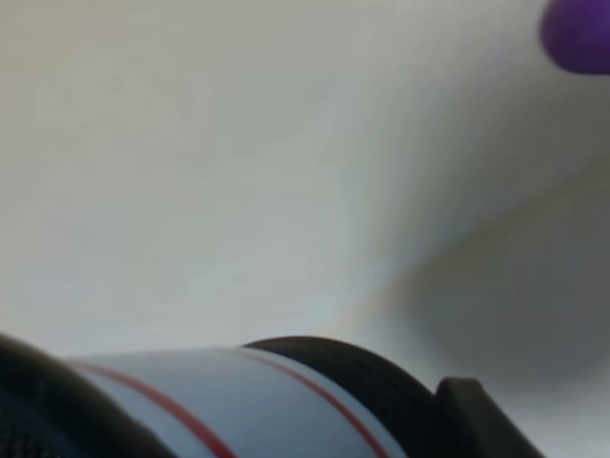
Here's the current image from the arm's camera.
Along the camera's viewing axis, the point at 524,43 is 24.8 cm out.
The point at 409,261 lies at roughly 26.6 cm from the camera.
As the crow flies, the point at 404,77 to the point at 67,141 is 10.8 cm.
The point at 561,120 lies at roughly 25.1 cm from the camera.
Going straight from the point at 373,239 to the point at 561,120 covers 6.6 cm.
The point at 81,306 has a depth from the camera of 28.3 cm.
